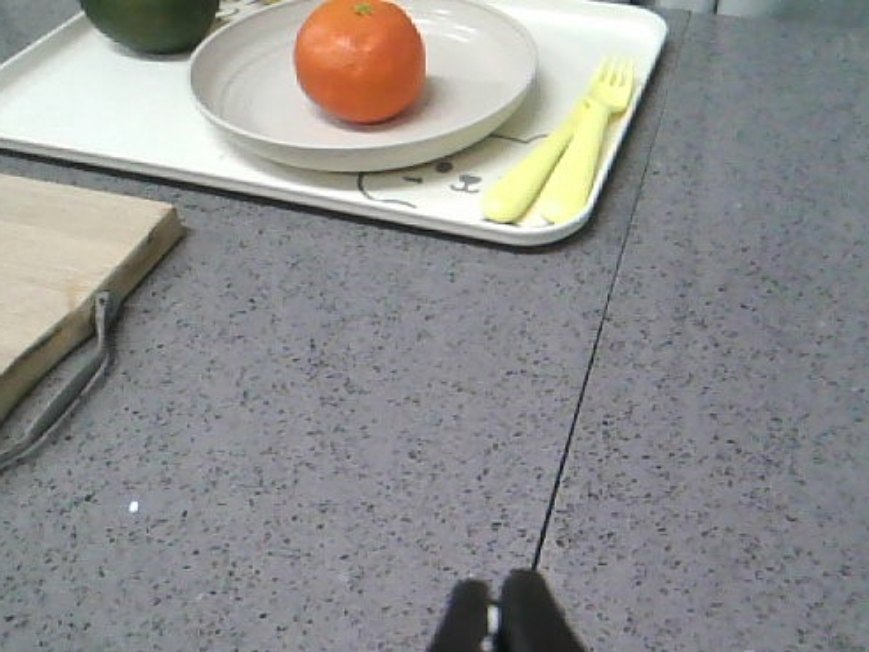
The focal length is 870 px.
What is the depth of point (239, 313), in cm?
39.5
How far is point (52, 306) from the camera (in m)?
0.37
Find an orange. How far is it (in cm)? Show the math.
Pixel: (359, 48)
Endpoints: (294, 61), (424, 61)
Apparent size = 424 − 294 = 130 px
Actual size ≈ 7.0 cm
Distance = focal length × actual size / apparent size = 870 × 7.0 / 130 = 46.8 cm
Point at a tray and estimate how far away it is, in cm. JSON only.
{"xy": [76, 98], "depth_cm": 52.9}
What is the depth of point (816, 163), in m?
0.48
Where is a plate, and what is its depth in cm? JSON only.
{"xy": [481, 52], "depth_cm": 56.8}
